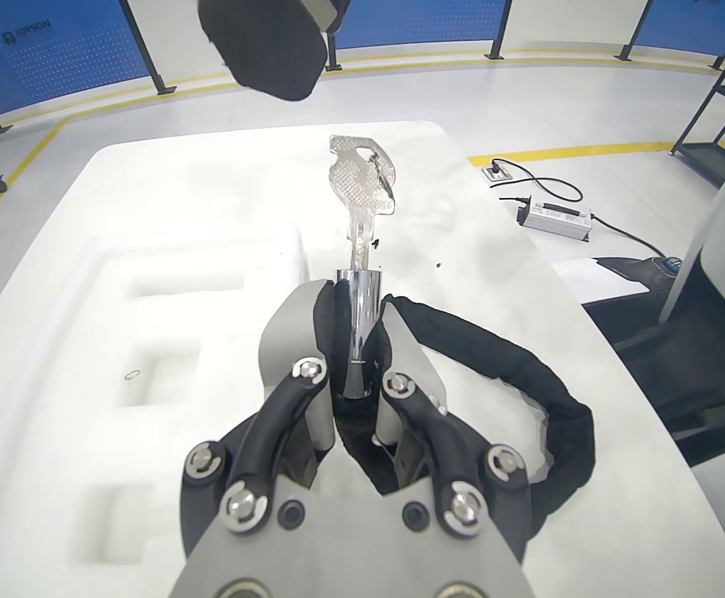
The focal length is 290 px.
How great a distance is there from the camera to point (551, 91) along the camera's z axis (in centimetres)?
228.2

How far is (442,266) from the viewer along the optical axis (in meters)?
0.317

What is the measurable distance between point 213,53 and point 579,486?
131.30 inches

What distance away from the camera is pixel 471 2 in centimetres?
237.1

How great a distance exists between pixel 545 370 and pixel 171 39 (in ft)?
10.771

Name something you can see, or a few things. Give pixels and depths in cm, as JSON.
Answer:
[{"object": "silver key", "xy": [363, 183], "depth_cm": 11.9}]

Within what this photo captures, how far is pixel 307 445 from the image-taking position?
85mm

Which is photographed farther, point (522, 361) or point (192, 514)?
point (522, 361)

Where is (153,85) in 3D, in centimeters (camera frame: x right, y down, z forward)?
(-177.6, -182.0, 236.3)

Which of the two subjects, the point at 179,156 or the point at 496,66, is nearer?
the point at 179,156

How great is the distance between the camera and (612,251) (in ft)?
3.890

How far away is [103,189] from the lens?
392 mm

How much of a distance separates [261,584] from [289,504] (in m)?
0.014

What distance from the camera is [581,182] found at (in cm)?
150.5

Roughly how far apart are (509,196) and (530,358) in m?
1.435

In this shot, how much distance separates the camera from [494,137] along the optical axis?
178.3cm

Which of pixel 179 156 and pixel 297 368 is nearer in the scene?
pixel 297 368

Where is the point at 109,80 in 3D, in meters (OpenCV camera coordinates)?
(-2.097, -1.824, 2.239)
